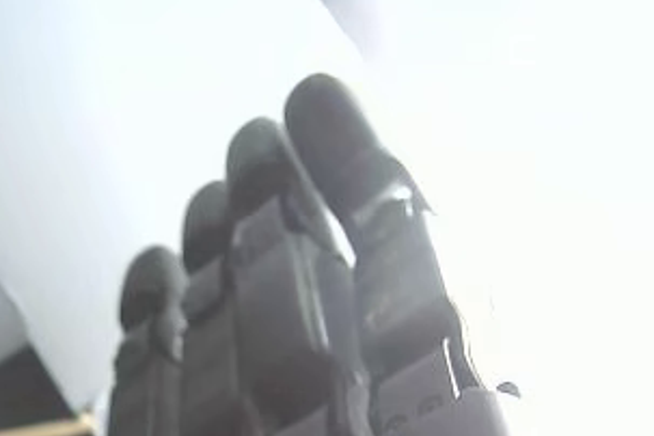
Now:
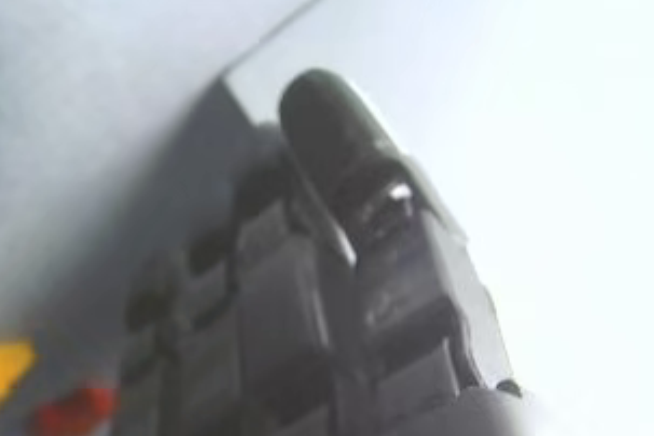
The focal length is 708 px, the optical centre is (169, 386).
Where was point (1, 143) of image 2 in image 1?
out of view
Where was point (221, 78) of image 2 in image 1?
out of view
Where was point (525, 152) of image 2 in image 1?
[94, 116]
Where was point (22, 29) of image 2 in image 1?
out of view
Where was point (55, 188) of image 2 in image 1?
out of view
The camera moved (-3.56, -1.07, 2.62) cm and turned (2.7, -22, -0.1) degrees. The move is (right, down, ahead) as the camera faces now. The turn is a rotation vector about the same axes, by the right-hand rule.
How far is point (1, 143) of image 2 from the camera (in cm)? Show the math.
Same point in image 1: out of view, so can't triangulate
Depth by eye ≈ 22.4 cm
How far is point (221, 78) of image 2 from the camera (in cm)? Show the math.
Same point in image 1: out of view, so can't triangulate
Depth by eye ≈ 24.4 cm
